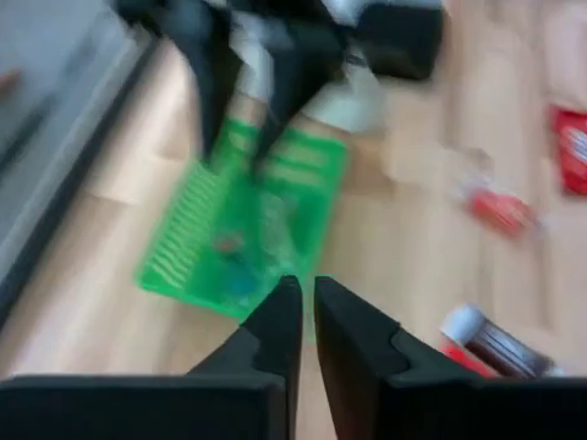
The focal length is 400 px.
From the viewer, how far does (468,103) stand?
39.5cm

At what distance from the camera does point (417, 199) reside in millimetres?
345

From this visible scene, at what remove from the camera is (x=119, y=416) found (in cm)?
3.5

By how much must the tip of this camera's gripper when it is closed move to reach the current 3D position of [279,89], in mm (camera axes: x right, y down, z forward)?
(-11, -87, 94)

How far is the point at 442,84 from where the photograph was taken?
0.408 metres

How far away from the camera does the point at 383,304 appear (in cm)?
30.1

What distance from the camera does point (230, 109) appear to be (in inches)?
9.54

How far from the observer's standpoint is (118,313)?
1.005 ft

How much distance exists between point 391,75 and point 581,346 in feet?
0.752

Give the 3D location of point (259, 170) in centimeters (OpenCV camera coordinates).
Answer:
(-2.0, -2.8, 22.6)

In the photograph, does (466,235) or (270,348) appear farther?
(466,235)

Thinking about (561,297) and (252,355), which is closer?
(252,355)

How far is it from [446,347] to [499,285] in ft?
0.215

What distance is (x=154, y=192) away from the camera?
36.1cm

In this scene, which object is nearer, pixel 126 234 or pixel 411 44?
pixel 411 44

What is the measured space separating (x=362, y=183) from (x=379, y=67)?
15.2cm

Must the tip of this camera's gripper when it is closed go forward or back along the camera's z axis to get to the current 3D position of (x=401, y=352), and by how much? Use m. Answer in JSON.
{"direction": "back", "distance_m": 0.044}

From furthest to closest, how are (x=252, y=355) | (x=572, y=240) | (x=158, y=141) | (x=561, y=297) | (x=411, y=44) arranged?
(x=158, y=141), (x=572, y=240), (x=561, y=297), (x=411, y=44), (x=252, y=355)

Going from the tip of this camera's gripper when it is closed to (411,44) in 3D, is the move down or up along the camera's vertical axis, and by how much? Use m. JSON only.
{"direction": "up", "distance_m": 0.099}

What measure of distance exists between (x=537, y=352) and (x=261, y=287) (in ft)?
0.653

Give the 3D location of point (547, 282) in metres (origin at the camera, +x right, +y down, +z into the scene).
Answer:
(0.189, 0.047, 0.305)

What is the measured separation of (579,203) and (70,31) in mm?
2084

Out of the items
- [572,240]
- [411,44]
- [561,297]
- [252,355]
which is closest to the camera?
[252,355]

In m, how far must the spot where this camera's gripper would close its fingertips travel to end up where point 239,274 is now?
0.207

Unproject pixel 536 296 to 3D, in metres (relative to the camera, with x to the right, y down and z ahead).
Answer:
(0.179, 0.056, 0.300)

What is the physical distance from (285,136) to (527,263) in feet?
0.725

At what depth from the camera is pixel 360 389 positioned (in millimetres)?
67
